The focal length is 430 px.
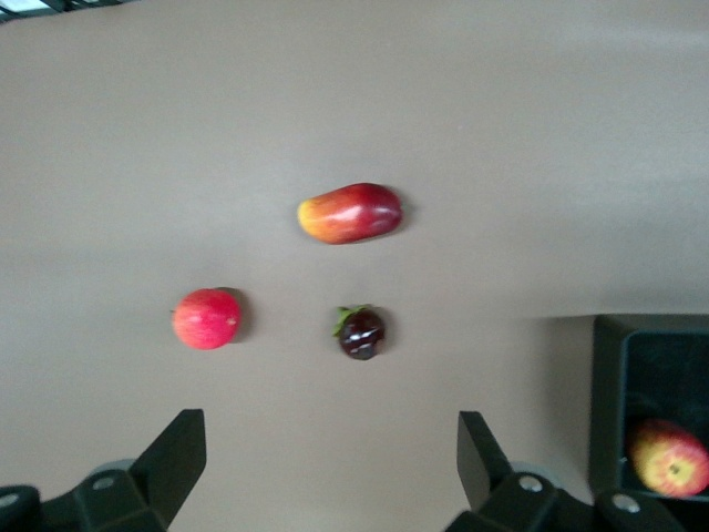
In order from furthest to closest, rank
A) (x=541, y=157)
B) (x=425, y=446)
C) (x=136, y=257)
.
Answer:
1. (x=136, y=257)
2. (x=425, y=446)
3. (x=541, y=157)

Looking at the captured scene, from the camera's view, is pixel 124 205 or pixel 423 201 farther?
pixel 124 205

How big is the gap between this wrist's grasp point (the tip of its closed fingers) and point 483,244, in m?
0.391

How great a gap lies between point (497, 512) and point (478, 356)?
45.7 cm

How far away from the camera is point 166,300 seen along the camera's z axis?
23.40 inches

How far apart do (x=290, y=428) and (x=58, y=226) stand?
17.25 inches

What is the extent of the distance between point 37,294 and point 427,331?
1.873 ft

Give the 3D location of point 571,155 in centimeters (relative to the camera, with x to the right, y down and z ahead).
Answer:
(24.0, -12.9, 48.0)

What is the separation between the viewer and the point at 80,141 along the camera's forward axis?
1.922 ft

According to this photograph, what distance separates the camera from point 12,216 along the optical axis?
620mm

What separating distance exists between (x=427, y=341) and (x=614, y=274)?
0.229m

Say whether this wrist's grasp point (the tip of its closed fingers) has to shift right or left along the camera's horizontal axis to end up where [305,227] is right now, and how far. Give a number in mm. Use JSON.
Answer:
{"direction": "left", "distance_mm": 52}

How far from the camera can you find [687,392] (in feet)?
1.608

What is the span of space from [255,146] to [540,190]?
34.9cm

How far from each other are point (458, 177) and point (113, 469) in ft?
1.517

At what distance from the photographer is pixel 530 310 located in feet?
1.674

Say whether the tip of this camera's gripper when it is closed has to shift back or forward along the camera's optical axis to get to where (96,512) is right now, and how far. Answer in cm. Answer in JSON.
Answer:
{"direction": "back", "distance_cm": 7.2}

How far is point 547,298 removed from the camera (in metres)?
0.505

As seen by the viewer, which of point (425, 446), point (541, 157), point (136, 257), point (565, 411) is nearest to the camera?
point (541, 157)

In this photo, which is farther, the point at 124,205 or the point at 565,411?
the point at 124,205

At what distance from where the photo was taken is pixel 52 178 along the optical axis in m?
0.601

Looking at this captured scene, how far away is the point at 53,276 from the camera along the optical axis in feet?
2.039

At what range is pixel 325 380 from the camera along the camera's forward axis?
0.568m

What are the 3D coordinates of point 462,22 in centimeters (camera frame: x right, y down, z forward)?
(11.8, -28.1, 48.3)

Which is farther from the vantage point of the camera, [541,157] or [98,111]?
[98,111]

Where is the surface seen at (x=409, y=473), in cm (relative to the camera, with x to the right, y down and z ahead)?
(6.8, 26.8, 56.4)

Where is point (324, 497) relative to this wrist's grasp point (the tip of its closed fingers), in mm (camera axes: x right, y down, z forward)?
(-37, 251, 427)
